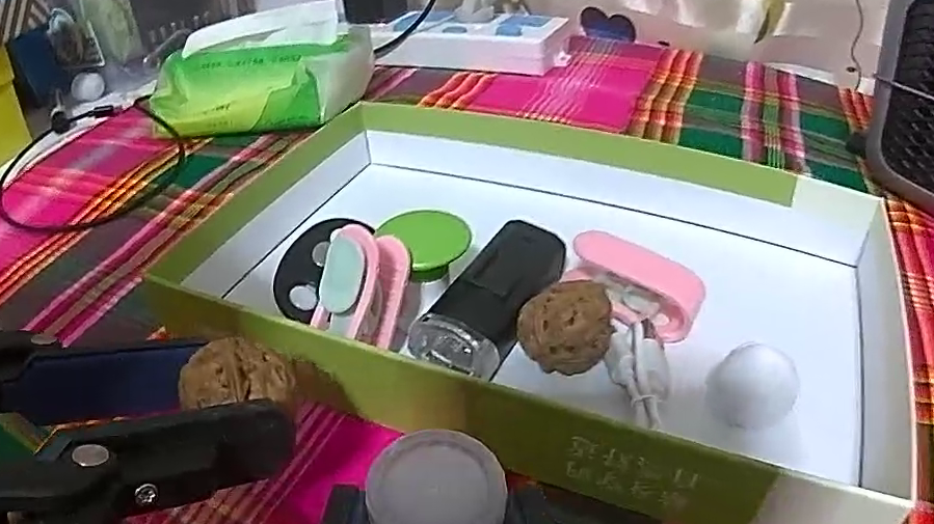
Looking at the picture, what's the actual width of the walnut located at x=568, y=320?
approx. 2.8 centimetres
How far away from the viewer does the walnut located at x=568, y=320 sit?
approx. 18.5 centimetres
Give the 3D distance separating the walnut located at x=568, y=320 and the pink case located at x=603, y=254.
approx. 3.4 centimetres
Which is farther from the spot the photo was taken from, the pink case located at x=603, y=254 or the small white round container located at x=435, y=493?
the pink case
